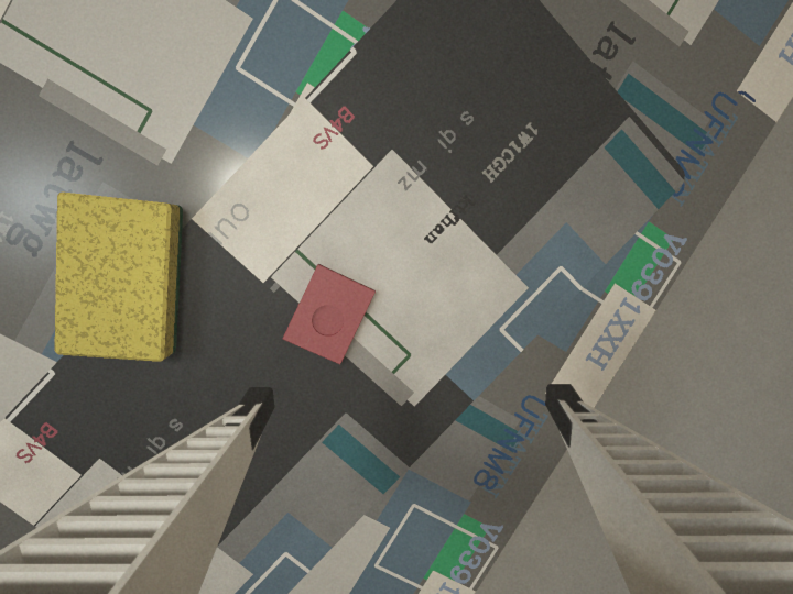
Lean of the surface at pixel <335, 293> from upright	90 degrees
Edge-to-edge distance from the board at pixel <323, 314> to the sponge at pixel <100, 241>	7.6cm
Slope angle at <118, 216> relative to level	0 degrees
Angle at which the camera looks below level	80 degrees
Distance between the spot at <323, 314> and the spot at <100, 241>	15.3cm
